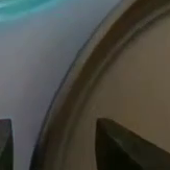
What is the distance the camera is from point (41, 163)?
0.120m

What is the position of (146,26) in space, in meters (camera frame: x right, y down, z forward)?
(0.023, -0.022, 0.136)

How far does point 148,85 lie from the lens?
0.140m

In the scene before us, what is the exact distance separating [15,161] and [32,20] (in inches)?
1.98

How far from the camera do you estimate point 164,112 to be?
145mm

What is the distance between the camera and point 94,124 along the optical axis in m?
0.131

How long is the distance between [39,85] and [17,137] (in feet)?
0.065

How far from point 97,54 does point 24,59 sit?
1.05 inches

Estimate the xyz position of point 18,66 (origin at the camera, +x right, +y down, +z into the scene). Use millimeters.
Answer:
(-24, -7, 117)

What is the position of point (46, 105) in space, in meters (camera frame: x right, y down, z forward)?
(-0.014, 0.008, 0.123)

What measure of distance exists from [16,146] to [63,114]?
20 millimetres

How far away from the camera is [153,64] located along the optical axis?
140mm

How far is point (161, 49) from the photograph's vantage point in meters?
0.141

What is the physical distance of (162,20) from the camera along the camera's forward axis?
138 millimetres

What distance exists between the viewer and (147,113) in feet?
0.465

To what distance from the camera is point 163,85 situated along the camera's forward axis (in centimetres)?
14.3

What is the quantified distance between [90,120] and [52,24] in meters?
0.038

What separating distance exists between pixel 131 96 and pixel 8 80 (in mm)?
49
